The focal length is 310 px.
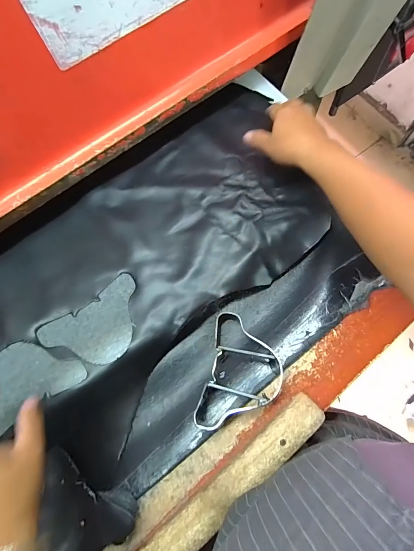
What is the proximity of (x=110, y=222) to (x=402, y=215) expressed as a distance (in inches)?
15.30

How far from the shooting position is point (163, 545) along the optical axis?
35.2cm

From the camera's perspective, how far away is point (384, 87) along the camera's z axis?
4.981ft

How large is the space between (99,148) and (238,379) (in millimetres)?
376

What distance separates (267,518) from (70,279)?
379 mm

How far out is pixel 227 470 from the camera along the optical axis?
1.221ft

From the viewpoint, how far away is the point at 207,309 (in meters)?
0.469

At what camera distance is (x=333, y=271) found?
0.460 metres

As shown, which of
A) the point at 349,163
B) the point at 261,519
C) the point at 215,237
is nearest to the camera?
the point at 261,519

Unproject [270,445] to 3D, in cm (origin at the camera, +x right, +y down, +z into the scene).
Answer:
(7.7, 20.5, 36.9)

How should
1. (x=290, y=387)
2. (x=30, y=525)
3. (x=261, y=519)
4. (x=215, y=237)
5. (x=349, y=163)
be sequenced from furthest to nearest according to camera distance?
(x=215, y=237) → (x=290, y=387) → (x=349, y=163) → (x=30, y=525) → (x=261, y=519)

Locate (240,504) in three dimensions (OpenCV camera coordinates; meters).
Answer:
(0.034, 0.229, 0.310)

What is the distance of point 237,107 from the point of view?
521 millimetres

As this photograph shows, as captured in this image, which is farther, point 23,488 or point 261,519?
point 23,488

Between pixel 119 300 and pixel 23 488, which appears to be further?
pixel 119 300

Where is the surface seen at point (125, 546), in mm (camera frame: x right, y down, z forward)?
(-95, 323, 379)

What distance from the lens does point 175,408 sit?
1.414 feet

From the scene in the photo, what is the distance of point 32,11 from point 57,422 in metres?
0.457

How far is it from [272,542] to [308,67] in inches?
27.95

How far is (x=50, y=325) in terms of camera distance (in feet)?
1.474

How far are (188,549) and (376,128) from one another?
2.066 metres

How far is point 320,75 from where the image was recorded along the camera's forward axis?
1.897 ft

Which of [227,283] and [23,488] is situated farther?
[227,283]
